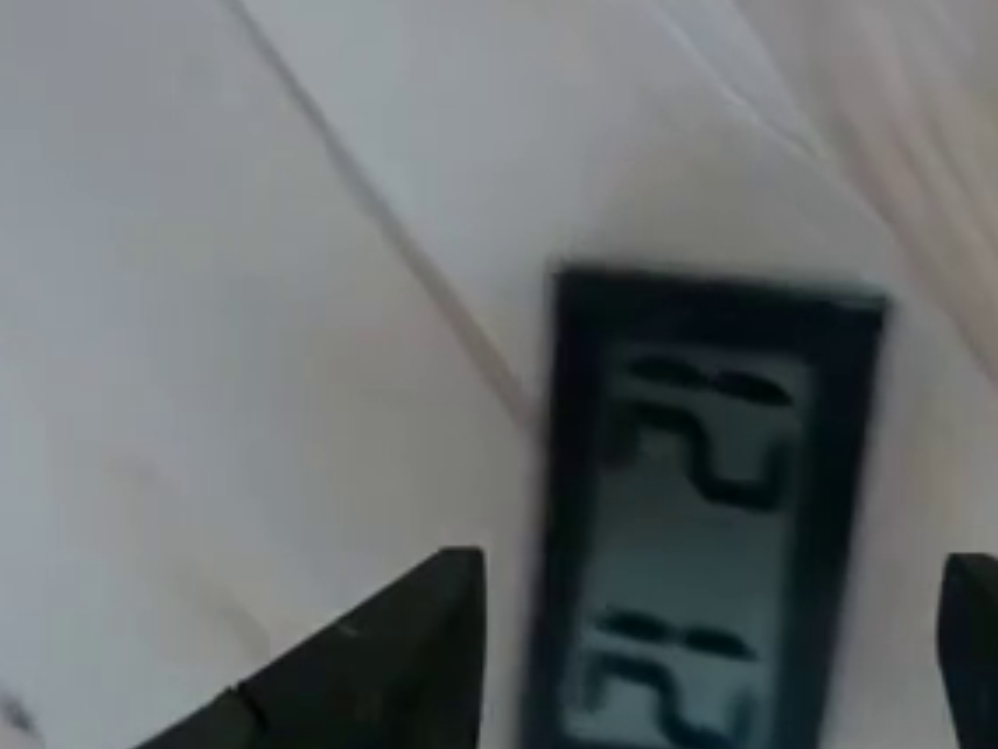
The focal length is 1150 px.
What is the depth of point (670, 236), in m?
0.128
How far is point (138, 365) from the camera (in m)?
0.133
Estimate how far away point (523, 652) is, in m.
0.127
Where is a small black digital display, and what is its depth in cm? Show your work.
Pixel: (695, 593)
Opposite edges: (540, 537), (846, 576)
Span in pixels = √((846 - 540)² + (576 - 537)²) = 308 px
Actual span ≈ 3.3 cm
Distance = focal length × actual span / span in pixels = 1150 × 3.3 / 308 = 12.3 cm
